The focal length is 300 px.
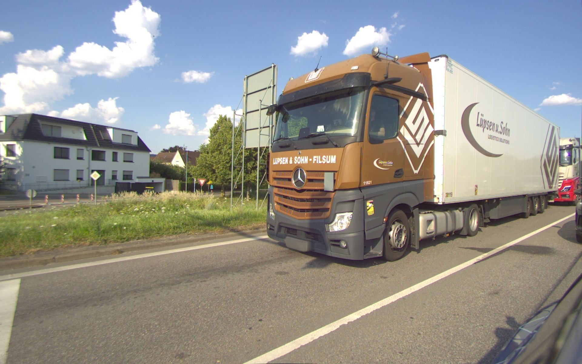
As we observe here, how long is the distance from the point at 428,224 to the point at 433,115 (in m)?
2.16

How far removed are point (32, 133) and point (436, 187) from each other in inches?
1886

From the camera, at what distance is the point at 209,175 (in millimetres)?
32296

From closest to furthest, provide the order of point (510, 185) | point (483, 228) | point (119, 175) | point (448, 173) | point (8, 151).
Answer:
point (448, 173), point (483, 228), point (510, 185), point (8, 151), point (119, 175)

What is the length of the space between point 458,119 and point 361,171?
3502 millimetres

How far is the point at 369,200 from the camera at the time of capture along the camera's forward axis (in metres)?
4.82

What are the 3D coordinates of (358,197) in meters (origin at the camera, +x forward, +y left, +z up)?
(4.68, -1.11, -0.28)

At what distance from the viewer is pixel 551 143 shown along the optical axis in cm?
1311

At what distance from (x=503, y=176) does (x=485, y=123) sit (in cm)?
209

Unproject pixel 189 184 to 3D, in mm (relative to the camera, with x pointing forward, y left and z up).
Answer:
(60023, 19535, -1155)

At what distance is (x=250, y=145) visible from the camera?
39.8 ft

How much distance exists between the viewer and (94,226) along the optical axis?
6410mm

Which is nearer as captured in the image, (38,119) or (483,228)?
(483,228)

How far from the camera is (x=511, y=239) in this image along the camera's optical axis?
722 cm

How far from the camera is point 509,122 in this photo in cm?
912

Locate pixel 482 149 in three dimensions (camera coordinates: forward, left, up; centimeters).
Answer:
(768, -498, 72)

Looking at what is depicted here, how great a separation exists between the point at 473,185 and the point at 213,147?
29360 mm

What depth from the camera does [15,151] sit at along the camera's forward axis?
123ft

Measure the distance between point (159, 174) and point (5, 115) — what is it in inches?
1010

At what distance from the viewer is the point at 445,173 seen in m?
6.38

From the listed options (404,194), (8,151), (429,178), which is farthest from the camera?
(8,151)

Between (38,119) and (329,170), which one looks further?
(38,119)

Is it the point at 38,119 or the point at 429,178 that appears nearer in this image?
the point at 429,178
